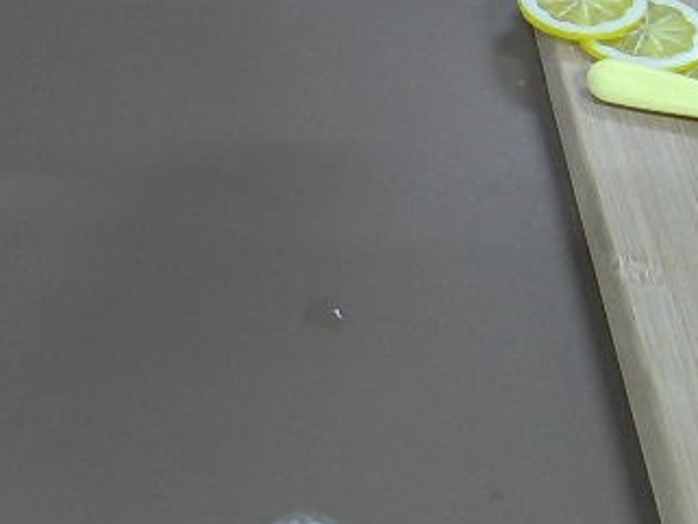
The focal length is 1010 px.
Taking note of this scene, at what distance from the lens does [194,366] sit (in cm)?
36.6

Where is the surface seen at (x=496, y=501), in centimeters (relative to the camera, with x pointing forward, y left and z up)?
(35.0, -5.0, -8.1)

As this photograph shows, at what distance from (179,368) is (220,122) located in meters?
0.128

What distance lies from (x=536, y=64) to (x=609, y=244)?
0.123 m

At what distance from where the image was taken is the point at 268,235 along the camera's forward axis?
16.05 inches

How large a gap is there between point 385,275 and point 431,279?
1.8 cm

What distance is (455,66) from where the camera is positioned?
485 mm

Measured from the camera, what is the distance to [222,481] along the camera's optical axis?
34.0 cm

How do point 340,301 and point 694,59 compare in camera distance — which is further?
point 694,59

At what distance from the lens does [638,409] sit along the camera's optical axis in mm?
372

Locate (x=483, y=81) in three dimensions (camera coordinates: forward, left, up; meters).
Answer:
(0.480, -0.062, 0.084)

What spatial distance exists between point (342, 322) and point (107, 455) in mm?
103

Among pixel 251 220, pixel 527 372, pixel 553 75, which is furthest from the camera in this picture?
pixel 553 75

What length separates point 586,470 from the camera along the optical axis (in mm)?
362

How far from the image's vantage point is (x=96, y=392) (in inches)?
13.90

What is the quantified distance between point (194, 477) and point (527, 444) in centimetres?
11.8

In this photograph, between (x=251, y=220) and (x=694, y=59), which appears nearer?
(x=251, y=220)

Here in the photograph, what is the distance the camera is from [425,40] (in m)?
0.493

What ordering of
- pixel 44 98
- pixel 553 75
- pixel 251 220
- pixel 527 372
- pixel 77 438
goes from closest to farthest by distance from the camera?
pixel 77 438
pixel 527 372
pixel 251 220
pixel 44 98
pixel 553 75

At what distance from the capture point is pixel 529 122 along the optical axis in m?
0.467

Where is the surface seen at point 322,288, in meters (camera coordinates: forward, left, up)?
(0.395, 0.010, -0.010)

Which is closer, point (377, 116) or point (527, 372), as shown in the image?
point (527, 372)

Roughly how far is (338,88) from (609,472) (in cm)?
20.7
